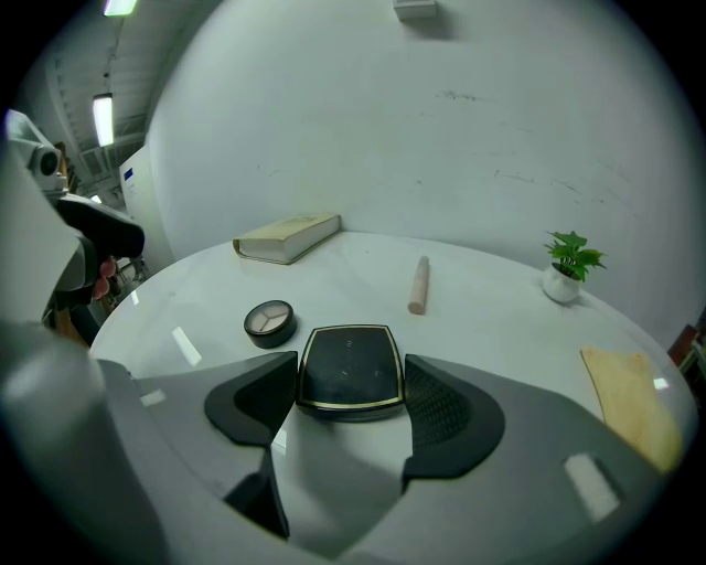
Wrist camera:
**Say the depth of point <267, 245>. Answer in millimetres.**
280 millimetres

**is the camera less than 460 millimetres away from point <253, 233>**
yes

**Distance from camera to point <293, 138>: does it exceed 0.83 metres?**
no

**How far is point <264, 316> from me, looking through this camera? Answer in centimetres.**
15.3 centimetres

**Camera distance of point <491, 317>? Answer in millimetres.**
155 millimetres

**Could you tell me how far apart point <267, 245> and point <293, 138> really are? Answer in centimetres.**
33.4 centimetres

